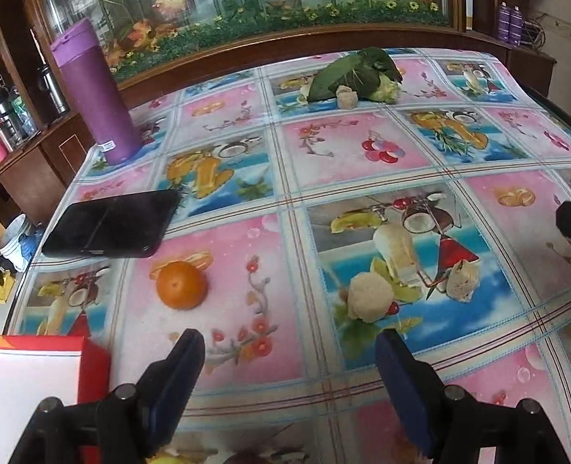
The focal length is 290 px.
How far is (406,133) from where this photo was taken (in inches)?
11.11

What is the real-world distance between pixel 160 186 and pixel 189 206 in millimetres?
63

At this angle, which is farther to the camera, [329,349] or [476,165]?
[476,165]

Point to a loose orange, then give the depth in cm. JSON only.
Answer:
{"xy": [181, 284], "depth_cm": 16.8}

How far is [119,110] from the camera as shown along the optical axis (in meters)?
0.327

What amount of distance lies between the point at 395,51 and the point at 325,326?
0.486 m

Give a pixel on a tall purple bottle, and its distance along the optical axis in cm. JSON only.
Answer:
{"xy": [97, 92], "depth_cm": 28.9}

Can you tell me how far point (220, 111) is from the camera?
0.398 metres

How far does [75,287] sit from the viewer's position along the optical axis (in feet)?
0.704

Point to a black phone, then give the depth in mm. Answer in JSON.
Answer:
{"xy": [111, 230], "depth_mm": 237}

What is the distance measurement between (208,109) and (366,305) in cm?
38.2

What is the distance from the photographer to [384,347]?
0.323 ft

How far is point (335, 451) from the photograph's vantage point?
0.109 meters

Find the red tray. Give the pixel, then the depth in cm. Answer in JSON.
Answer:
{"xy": [95, 371], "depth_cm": 13.9}

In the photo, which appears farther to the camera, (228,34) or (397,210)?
(228,34)

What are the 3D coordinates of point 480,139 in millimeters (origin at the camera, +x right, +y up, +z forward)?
(217, 109, 263)

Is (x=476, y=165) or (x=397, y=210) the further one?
(x=476, y=165)

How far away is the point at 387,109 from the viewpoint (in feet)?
1.077

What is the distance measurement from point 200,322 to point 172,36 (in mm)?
1243

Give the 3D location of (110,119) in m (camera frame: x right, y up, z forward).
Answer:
(-0.235, 0.157, 0.321)

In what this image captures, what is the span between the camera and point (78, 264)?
0.769 ft
